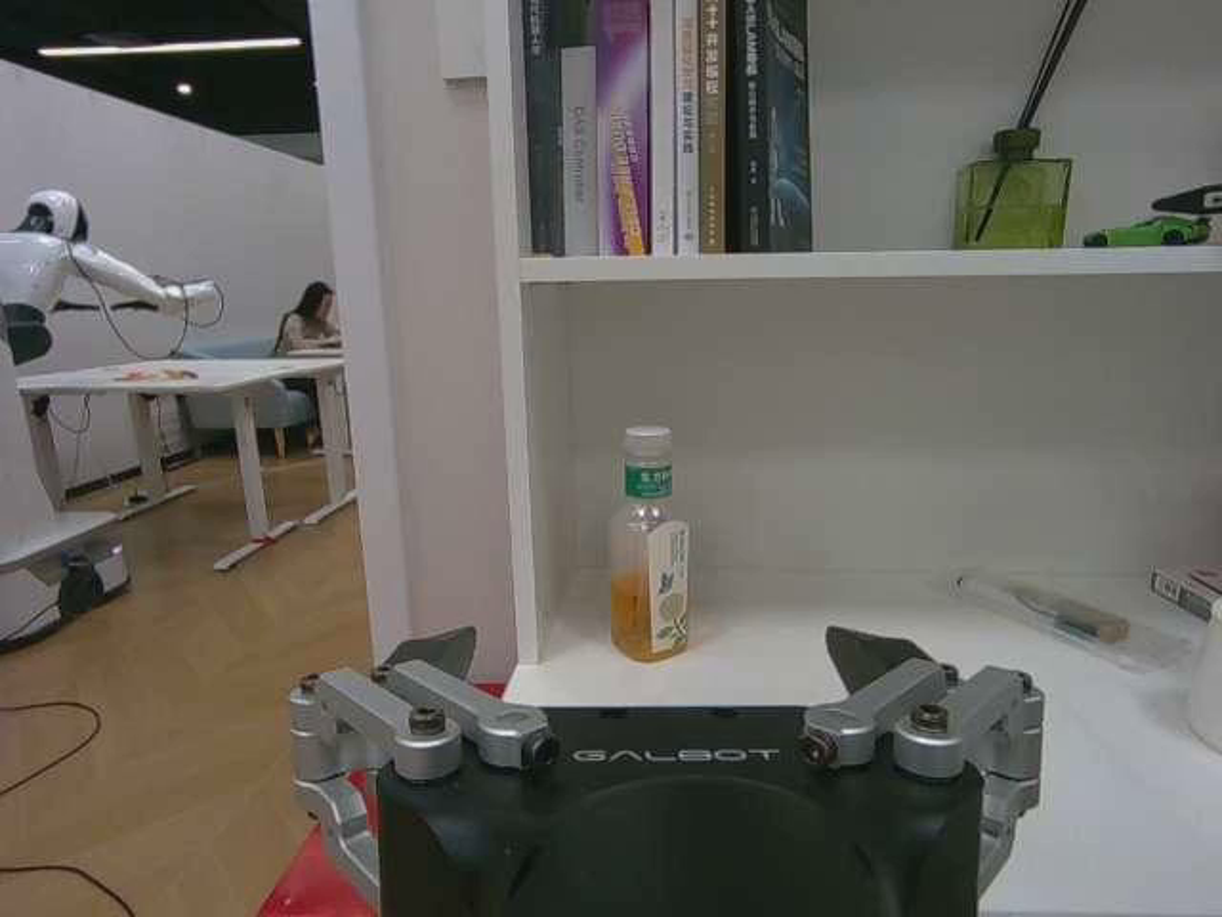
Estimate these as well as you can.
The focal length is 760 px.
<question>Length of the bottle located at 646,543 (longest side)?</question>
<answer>Around 20.7 centimeters long.</answer>
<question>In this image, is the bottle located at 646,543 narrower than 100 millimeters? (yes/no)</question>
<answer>yes</answer>
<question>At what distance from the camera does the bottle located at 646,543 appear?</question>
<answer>Estimated at 63.4 centimeters.</answer>
